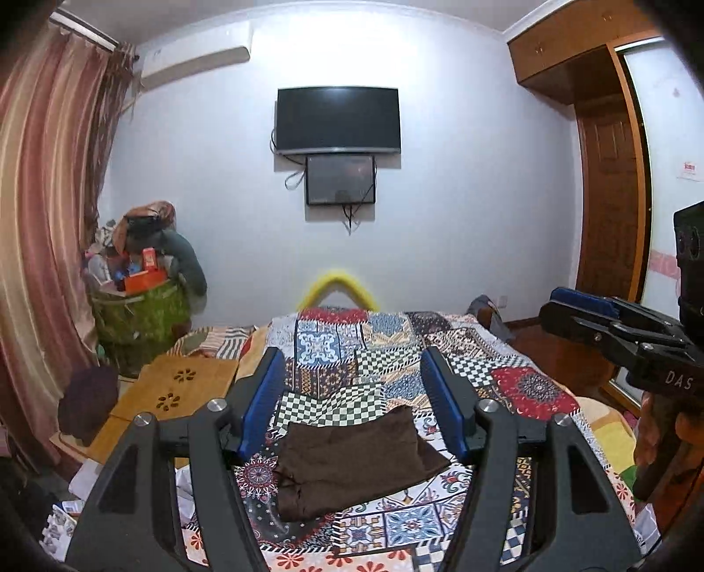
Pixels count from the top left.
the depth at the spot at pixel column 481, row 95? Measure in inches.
About 56.6 in from the camera.

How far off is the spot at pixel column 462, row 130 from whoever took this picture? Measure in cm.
I'd say 150.0 cm.

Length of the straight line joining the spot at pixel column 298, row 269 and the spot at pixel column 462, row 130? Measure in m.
I get 1.429 m.

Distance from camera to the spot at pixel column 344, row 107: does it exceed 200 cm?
No.

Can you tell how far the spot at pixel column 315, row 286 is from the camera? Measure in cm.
The depth is 165.2 cm.

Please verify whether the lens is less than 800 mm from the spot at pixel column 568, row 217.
No.

